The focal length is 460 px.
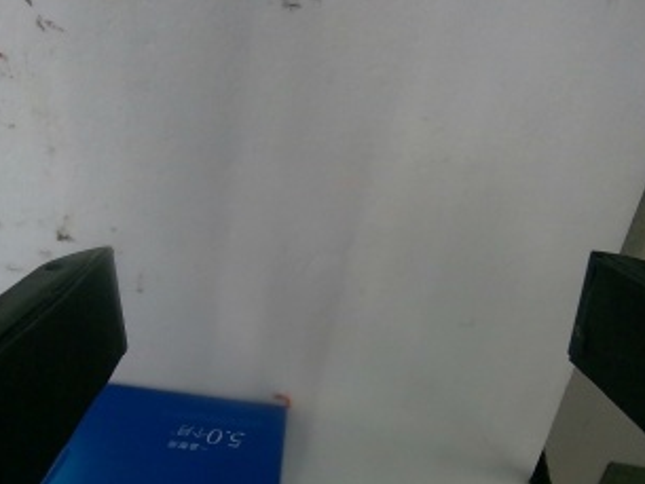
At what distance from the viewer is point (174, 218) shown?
20.5cm

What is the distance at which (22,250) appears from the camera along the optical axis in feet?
0.688

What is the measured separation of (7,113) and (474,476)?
0.296 m

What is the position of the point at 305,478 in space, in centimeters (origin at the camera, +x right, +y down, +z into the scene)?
(-1.0, 13.5, 25.8)

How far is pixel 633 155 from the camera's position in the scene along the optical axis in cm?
20.0

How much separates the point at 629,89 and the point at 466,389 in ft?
0.505

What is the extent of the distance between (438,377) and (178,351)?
133mm

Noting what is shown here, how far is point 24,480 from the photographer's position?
62 millimetres

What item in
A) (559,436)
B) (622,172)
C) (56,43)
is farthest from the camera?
(559,436)

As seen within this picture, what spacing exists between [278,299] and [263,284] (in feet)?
0.034

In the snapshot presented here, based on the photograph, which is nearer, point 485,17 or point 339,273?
point 485,17

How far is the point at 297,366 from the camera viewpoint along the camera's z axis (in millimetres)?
233

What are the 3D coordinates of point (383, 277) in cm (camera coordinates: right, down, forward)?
(2.8, 1.7, 21.7)

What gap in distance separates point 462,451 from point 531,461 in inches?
1.56

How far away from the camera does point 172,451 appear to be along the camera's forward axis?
0.659ft

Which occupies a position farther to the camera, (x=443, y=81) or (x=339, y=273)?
(x=339, y=273)

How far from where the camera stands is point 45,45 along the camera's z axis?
0.591 feet

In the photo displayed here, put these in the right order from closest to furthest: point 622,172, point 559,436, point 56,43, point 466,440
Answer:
point 56,43 < point 622,172 < point 466,440 < point 559,436

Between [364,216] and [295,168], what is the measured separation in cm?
3.8

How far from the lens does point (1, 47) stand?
0.180 m

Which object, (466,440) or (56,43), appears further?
(466,440)

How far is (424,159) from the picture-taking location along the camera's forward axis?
0.652 ft

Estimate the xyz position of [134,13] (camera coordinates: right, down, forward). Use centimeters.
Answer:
(-7.4, -9.0, 17.7)
